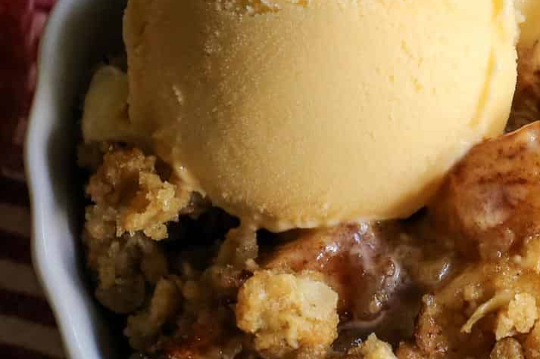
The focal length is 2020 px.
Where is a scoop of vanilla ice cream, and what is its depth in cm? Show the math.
Pixel: (318, 38)
Opposite edges: (127, 63), (514, 13)
Span in pixels = √((514 − 127)² + (63 − 13)²) = 390 px
Physical span ≈ 5.2 cm
Depth = focal length × physical span ÷ span in pixels = 2020 × 5.2 ÷ 390 = 26.9 cm
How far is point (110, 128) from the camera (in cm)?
27.9
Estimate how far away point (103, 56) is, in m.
0.296
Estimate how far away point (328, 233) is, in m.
0.271
